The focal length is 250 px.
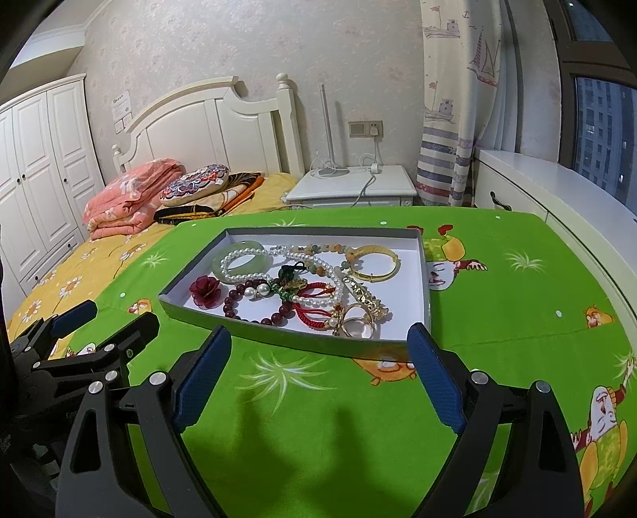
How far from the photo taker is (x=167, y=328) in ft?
0.814

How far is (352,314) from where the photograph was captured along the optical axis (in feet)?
0.774

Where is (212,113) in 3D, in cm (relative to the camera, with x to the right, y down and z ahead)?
(-62.4, -86.3, 112.1)

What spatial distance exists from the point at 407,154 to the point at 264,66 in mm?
909

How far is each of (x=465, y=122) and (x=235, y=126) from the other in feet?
3.780

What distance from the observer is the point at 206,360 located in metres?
0.083

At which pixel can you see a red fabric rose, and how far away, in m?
[205, 292], 0.269 m

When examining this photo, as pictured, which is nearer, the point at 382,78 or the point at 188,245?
the point at 188,245

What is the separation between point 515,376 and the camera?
5.66 inches

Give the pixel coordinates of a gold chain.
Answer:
[364, 299]

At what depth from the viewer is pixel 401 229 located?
0.298 meters

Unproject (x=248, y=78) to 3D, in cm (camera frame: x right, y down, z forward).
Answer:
(-39.4, -100.9, 101.7)

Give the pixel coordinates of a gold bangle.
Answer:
[376,263]

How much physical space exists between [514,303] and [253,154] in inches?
54.22

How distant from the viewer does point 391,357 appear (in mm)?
184

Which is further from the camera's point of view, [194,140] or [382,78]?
[194,140]

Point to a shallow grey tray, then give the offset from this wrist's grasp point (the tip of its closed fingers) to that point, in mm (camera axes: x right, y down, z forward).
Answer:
[422, 279], offset (102, -20, 106)

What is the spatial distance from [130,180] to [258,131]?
77.1 centimetres

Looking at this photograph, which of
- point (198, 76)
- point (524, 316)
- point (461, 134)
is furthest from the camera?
point (198, 76)

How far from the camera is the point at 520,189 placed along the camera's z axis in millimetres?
412

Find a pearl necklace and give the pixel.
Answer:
(255,277)

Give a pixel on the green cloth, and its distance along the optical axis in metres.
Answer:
[497,287], 0.230 metres

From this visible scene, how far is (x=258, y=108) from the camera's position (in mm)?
1083
